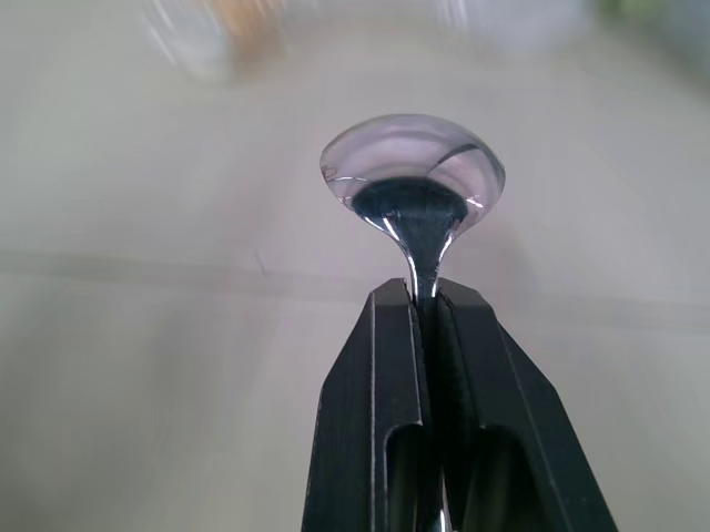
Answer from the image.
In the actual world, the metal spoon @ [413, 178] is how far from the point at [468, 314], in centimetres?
approx. 4.4 centimetres
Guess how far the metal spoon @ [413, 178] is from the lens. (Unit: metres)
approx. 0.106 metres
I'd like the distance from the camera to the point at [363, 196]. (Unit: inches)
approx. 4.2 inches
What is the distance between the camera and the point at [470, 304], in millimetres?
approx. 77 millimetres
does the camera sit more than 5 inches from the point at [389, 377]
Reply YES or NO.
NO
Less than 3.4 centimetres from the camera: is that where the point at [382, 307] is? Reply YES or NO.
NO
